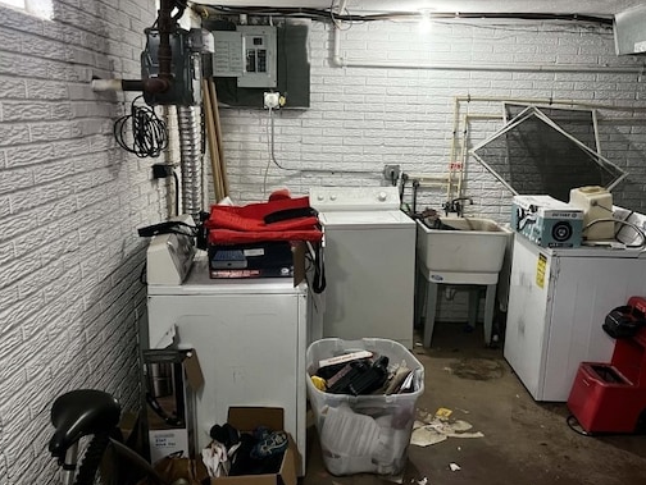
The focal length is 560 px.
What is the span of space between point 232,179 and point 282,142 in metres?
0.48

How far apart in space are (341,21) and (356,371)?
2.65 m

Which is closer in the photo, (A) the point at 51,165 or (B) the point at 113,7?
(A) the point at 51,165

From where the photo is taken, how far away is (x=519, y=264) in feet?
11.5

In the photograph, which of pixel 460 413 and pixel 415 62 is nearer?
pixel 460 413

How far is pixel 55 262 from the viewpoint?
5.92 feet

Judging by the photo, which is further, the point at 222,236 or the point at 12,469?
the point at 222,236

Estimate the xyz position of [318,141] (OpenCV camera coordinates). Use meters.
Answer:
(-0.03, -0.77, 4.27)

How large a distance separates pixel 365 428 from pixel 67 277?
140 cm

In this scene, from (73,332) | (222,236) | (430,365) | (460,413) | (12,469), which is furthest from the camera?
(430,365)

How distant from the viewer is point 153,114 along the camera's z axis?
266cm

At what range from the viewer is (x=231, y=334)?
2.33m

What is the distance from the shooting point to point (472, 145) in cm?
429

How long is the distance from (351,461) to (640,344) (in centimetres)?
162

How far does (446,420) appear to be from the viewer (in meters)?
3.06

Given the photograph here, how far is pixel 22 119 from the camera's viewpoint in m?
1.62

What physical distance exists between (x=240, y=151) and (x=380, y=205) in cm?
114

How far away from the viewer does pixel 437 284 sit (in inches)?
162

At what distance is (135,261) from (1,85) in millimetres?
1259

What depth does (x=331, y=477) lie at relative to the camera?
2543mm

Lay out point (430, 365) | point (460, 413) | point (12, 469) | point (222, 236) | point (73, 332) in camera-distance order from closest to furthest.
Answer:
point (12, 469) → point (73, 332) → point (222, 236) → point (460, 413) → point (430, 365)

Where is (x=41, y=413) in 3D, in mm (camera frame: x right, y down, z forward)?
(-858, 525, 1697)

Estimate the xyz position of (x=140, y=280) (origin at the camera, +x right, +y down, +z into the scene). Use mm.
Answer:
(-887, 188, 2709)
